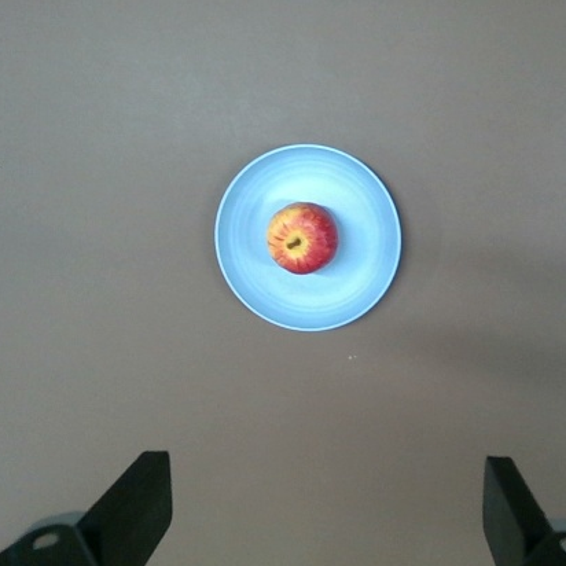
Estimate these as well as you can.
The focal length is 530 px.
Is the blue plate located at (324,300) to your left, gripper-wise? Yes.
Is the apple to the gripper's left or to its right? I'm going with left.
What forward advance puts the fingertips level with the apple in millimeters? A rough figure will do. 376 mm along the approach axis.
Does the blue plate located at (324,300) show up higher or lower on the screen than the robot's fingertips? The blue plate located at (324,300) is higher in the picture.
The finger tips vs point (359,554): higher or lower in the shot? In the shot, the finger tips appear higher than point (359,554).
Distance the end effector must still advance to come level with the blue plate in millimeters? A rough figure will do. 434 mm in the pointing direction.
